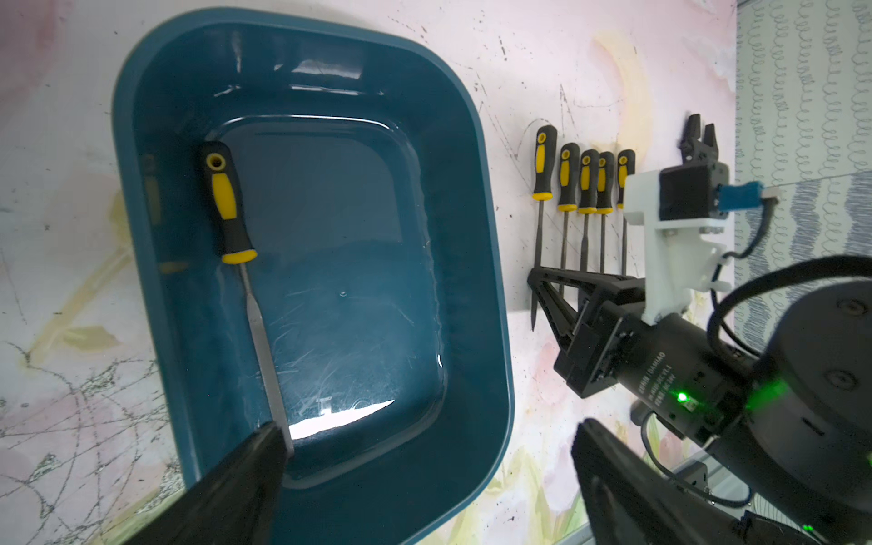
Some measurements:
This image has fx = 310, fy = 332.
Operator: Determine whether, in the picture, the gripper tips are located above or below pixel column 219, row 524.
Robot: Above.
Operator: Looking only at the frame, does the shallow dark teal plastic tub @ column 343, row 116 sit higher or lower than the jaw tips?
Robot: Higher.
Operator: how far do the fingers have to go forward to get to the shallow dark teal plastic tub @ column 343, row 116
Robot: 157 mm.
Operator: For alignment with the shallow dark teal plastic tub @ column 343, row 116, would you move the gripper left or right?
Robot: Left.
